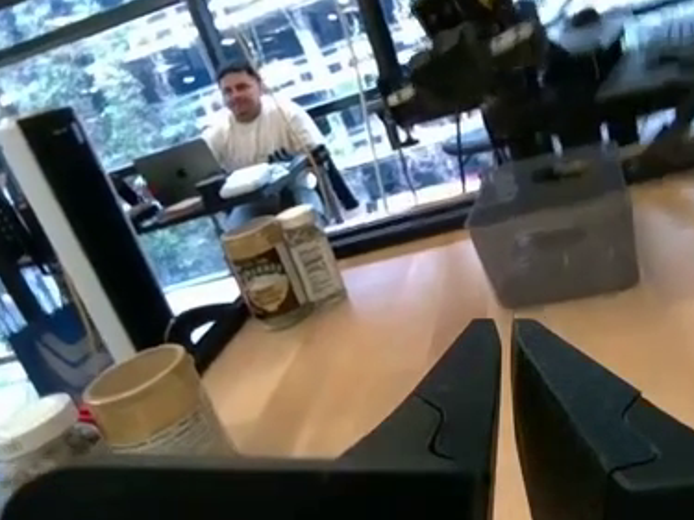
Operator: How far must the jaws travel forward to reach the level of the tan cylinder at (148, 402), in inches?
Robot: About 7.2 in
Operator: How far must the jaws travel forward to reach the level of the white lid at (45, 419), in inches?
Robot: About 7.3 in
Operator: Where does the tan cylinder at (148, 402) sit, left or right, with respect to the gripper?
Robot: Left
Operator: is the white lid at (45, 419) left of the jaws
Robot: Yep
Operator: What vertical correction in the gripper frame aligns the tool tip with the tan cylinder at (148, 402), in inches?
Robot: 5.5 in down
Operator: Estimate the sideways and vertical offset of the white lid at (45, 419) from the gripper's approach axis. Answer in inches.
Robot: 9.1 in left; 6.1 in down
